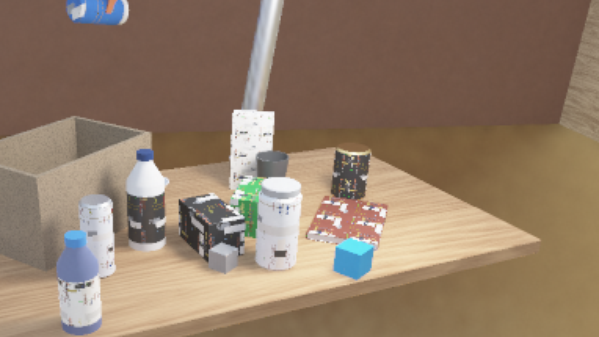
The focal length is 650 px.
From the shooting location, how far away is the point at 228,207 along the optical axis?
1.157m

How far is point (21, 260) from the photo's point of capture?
1.049 metres

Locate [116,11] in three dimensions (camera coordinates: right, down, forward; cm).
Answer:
(-42.5, -36.1, 147.9)

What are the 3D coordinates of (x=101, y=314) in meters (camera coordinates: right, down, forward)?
(-0.290, 0.212, 0.896)

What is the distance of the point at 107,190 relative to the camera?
1.139 meters

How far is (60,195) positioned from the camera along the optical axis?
1027mm

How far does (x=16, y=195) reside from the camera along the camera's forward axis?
1.004 m

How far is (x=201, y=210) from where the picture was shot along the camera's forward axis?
1.135 meters

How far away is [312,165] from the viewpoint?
162.5cm

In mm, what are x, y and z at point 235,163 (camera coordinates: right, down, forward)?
(-143, -10, 1416)

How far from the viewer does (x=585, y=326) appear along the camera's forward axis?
2285mm

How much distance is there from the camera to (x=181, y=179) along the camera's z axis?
4.832 feet
